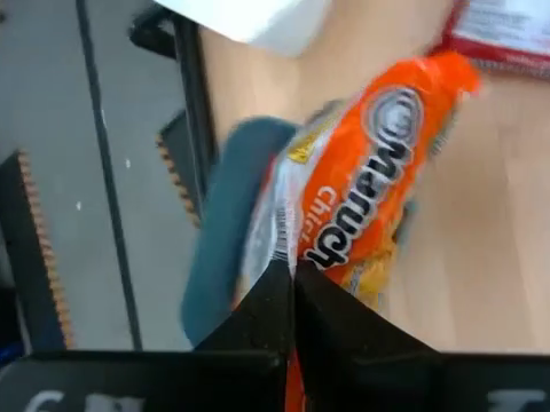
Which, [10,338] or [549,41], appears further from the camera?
[10,338]

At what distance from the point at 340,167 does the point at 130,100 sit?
1.696 m

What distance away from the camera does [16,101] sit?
80.41 inches

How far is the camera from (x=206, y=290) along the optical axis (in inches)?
13.00

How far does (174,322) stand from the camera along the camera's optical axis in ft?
5.177

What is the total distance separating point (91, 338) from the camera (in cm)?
189.3

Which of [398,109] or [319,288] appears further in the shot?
[398,109]

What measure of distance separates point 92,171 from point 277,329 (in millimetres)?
1946

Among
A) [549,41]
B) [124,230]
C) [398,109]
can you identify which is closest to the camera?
[398,109]

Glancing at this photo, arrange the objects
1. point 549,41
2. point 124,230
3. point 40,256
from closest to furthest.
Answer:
point 549,41, point 124,230, point 40,256

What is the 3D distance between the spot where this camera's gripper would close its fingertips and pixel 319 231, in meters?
0.016

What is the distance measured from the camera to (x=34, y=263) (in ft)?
6.840

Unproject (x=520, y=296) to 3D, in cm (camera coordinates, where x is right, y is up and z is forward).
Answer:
(17.0, -6.3, 26.5)

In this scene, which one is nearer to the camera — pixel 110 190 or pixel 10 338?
pixel 110 190

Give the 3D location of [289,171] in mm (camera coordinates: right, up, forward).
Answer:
(4, 11, 115)

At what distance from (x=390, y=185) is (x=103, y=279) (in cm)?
194.9

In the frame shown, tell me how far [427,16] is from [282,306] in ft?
0.923

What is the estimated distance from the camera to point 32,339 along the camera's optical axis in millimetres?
2168

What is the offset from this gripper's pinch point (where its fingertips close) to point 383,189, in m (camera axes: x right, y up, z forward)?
(0.028, 0.025, 0.000)

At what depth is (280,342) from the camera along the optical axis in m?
0.061

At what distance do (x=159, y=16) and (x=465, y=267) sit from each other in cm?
36.5

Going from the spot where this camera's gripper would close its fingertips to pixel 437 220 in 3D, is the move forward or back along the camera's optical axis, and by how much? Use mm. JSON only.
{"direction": "forward", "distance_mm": 177}

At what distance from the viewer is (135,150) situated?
5.308 feet

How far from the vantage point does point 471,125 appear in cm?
27.1

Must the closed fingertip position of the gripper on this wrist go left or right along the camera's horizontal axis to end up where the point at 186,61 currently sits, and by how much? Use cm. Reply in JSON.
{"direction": "left", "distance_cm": 9.5}

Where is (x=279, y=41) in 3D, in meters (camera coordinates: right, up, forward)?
(0.003, 0.135, 0.307)

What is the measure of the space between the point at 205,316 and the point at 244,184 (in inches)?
4.93
